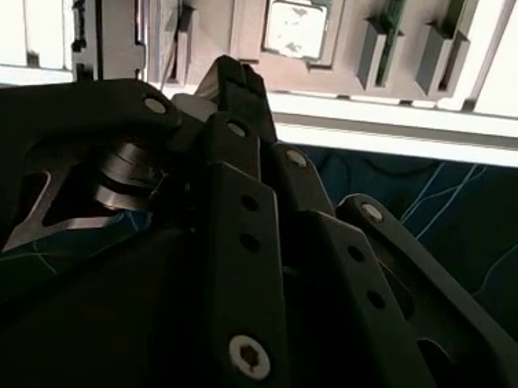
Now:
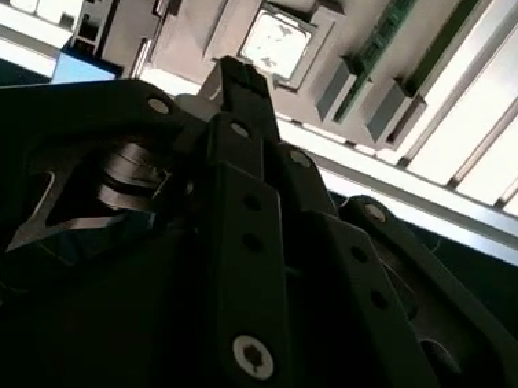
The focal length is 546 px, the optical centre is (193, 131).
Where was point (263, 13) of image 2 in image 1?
[273, 1]
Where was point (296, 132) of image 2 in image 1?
[345, 106]
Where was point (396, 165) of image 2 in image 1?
[461, 110]
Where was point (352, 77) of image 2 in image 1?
[381, 37]
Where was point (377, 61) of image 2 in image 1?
[401, 13]
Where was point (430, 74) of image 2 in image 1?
[464, 8]
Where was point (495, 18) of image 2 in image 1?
out of view
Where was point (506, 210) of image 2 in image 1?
out of view
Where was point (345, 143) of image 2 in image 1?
[400, 103]
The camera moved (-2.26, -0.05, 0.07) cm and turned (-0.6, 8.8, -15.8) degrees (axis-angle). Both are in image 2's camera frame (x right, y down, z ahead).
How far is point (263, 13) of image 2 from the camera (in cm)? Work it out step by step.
Match in image 1: (273, 1)
Lens distortion: small
Corrected for the turn = (273, 1) rotated by (0.6, -8.8, 15.8) degrees = (222, 12)
Parallax in x = 222 - 263 = -41 px
Pixels from centre = 222 - 193 = 29 px
Depth = (focal length * move right - pixels from centre * move ahead) / parallax = (546 * (-2.26) - 29 * 0.07) / (-41) = (-1233.96 - 2.03) / (-41) = -1235.99 / (-41) = 30.1 cm
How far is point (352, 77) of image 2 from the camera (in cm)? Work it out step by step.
Match in image 1: (381, 37)
Lens distortion: small
Corrected for the turn = (381, 37) rotated by (0.6, -8.8, 15.8) degrees = (311, 77)
Parallax in x = 311 - 352 = -41 px
Pixels from centre = 311 - 193 = 118 px
Depth = (focal length * move right - pixels from centre * move ahead) / parallax = (546 * (-2.26) - 118 * 0.07) / (-41) = (-1233.96 - 8.26) / (-41) = -1242.22 / (-41) = 30.3 cm
